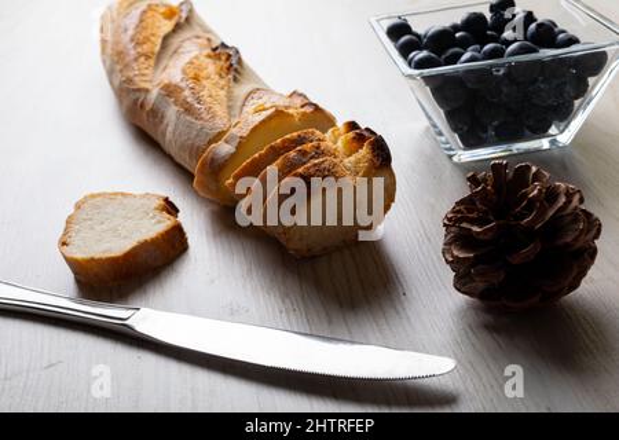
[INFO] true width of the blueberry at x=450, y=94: 1.5 cm
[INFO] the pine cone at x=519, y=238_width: 6.1 cm
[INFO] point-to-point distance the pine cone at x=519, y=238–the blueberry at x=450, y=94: 12.3 cm
